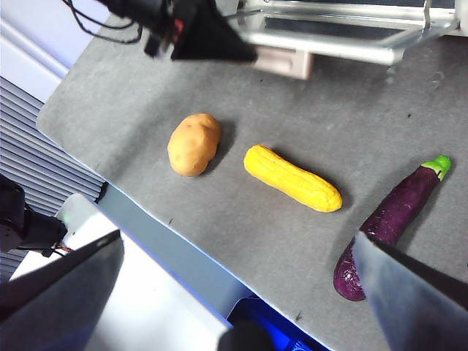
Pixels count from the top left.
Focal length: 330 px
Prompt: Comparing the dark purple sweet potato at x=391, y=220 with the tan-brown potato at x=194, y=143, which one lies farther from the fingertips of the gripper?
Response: tan-brown potato

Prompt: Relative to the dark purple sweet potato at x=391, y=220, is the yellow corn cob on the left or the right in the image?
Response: left

